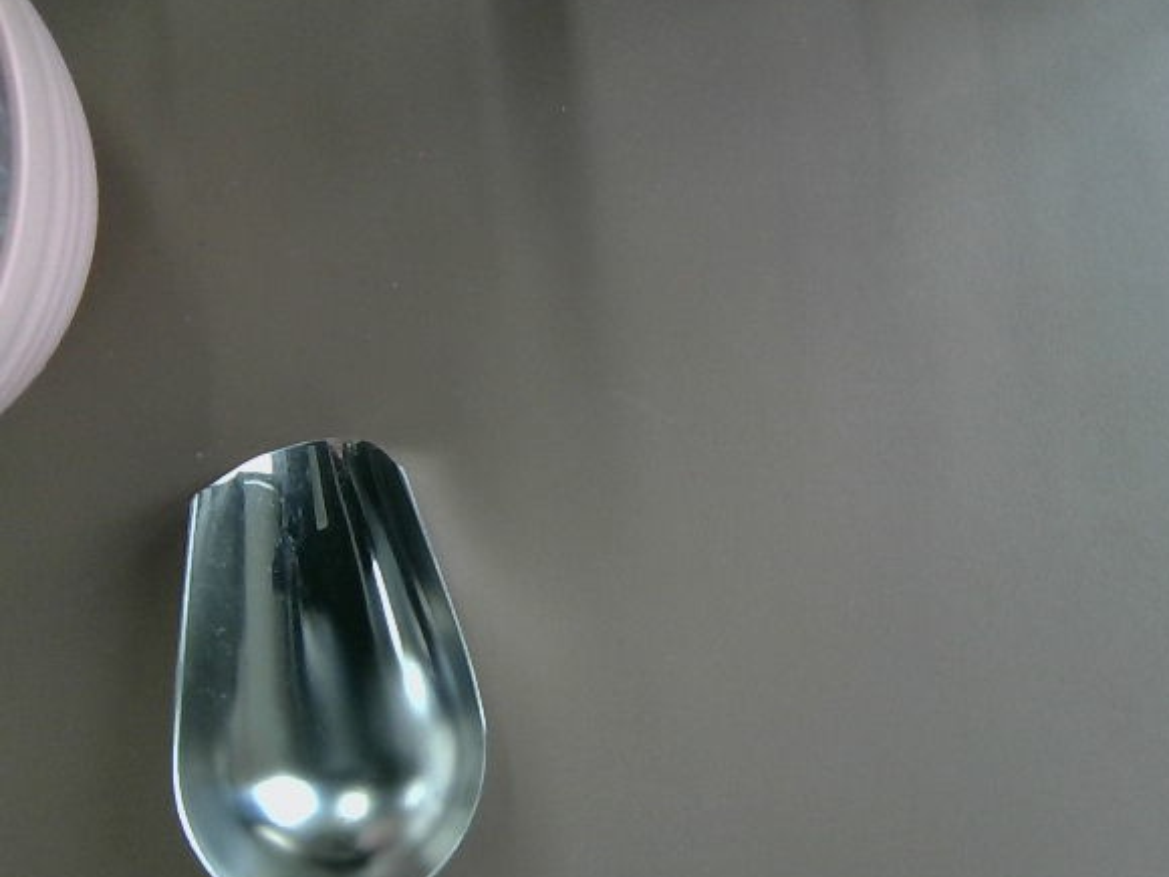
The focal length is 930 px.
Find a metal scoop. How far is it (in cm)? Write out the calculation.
Position in the image: (325, 704)
Opposite edges: (176, 682), (476, 682)
Span in the image = 476 - 176 = 300 px
Physical span ~ 9.3 cm
Distance = focal length * physical span / span in the image = 930 * 9.3 / 300 = 28.8 cm
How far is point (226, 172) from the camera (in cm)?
31.3
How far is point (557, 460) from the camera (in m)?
0.32
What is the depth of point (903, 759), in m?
0.33
